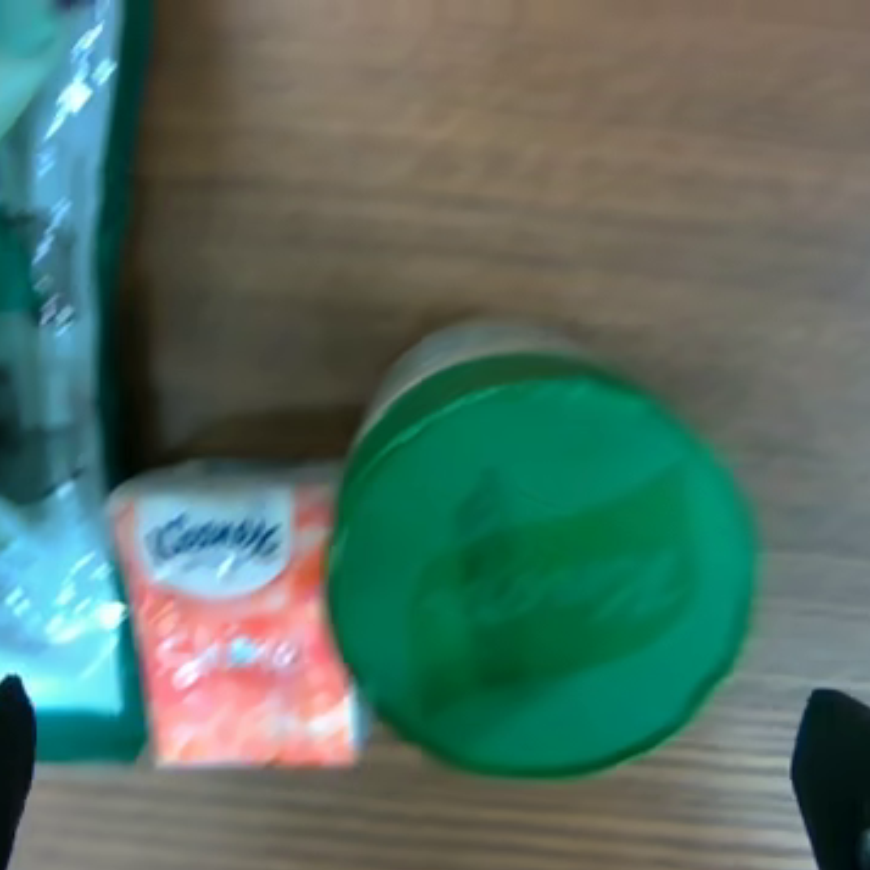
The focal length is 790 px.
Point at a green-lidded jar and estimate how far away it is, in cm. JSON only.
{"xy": [542, 561], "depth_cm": 11.6}
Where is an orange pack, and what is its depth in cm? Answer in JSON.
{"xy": [235, 617], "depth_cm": 18.3}
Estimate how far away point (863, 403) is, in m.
0.193
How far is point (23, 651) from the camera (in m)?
0.205
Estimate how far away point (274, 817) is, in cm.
23.1
